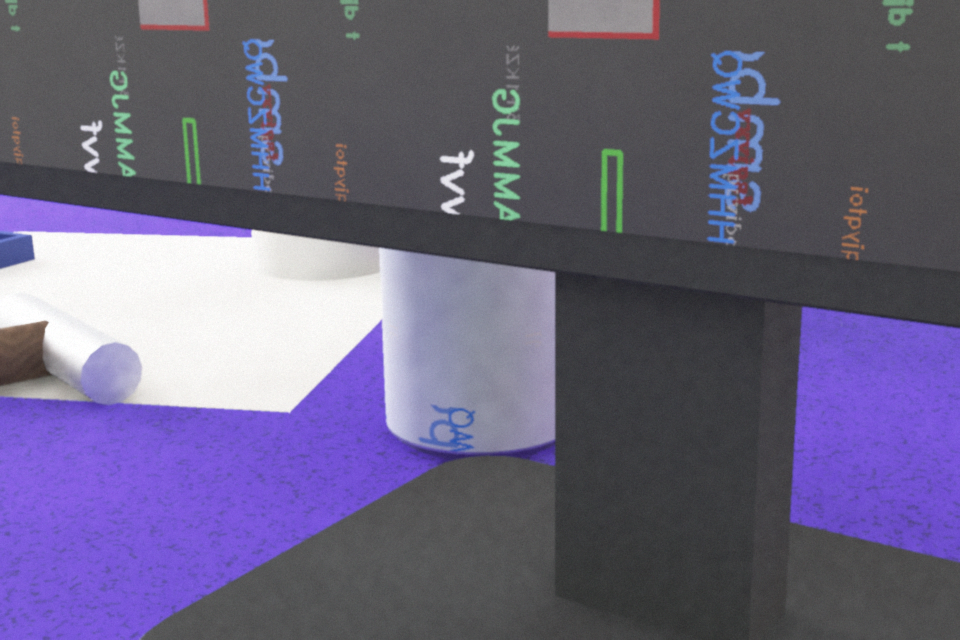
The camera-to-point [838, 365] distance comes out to 55.0 cm.
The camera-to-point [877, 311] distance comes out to 25.5 cm.
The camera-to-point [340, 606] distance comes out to 33.0 cm.
